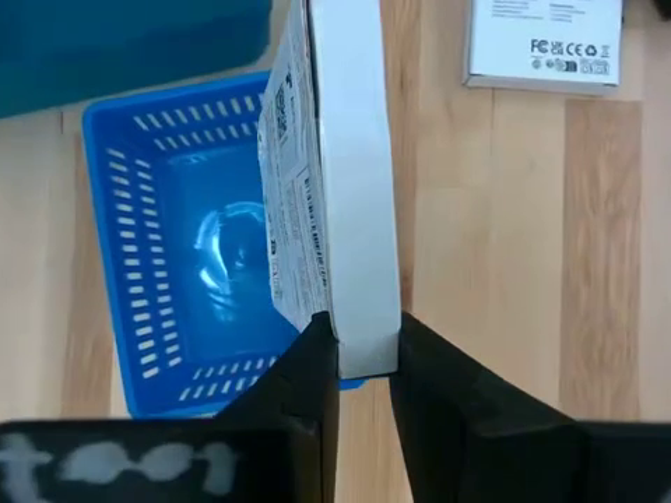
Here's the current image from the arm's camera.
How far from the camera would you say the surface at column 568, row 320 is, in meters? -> 0.270
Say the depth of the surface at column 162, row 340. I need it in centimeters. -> 24.2
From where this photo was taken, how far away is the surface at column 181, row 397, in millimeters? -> 221
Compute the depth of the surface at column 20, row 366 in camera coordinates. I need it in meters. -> 0.263
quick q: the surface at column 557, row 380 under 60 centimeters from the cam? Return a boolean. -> true
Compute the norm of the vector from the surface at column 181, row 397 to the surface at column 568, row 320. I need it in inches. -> 8.8
